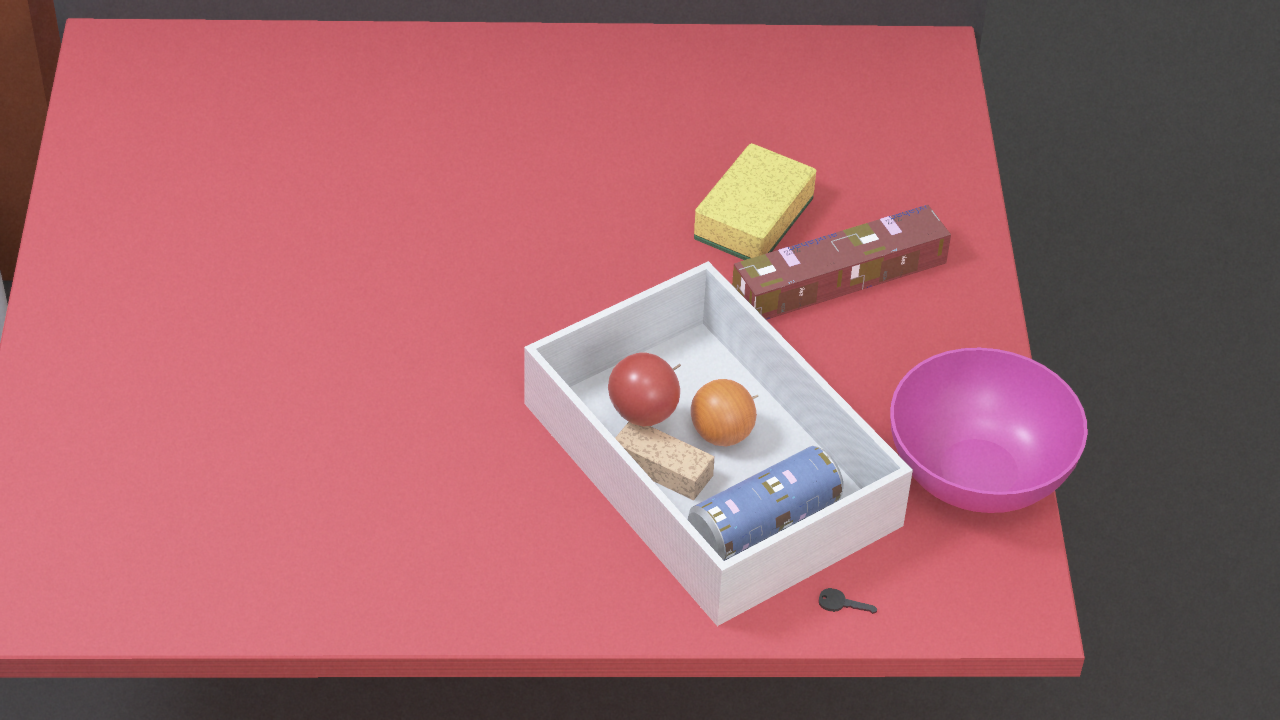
Could you tell me whether the sponge near x=754, y=203 would fit into a gap 0.17 feet wide? Yes or no?
no

How long is the can near x=768, y=501 please?
about 0.4 feet

How far apart, point to point, are the can near x=768, y=501 and the box near x=668, y=459?
about 0.4 feet

Along the viewing direction, how far away is the can near x=768, y=501?
about 7.1 feet

